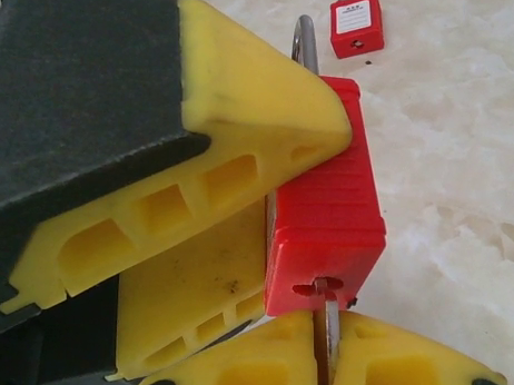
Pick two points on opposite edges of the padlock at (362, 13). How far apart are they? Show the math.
Physical span ≈ 4.0 cm
Edge pixels: (330, 17), (381, 11)
Span in pixels = √((381 - 330)² + (17 - 11)²) = 51 px
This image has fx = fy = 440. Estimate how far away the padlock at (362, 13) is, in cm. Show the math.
Depth = focal length × physical span / span in pixels = 440 × 4.0 / 51 = 34.5 cm
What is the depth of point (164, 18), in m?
0.077
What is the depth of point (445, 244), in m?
0.249
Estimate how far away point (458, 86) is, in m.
0.300
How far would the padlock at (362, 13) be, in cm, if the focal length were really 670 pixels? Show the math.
Depth = focal length × physical span / span in pixels = 670 × 4.0 / 51 = 52.5 cm
